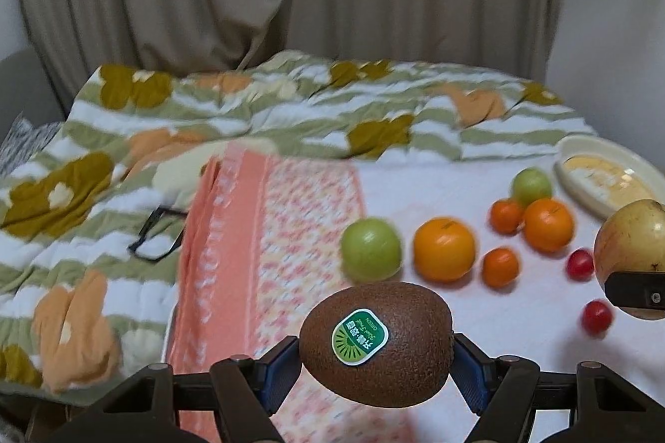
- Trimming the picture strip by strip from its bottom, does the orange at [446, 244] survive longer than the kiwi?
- yes
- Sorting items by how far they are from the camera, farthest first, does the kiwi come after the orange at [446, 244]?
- yes
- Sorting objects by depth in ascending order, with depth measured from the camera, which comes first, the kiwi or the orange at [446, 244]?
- the kiwi
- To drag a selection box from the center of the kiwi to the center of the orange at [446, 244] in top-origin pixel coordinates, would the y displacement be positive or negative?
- negative
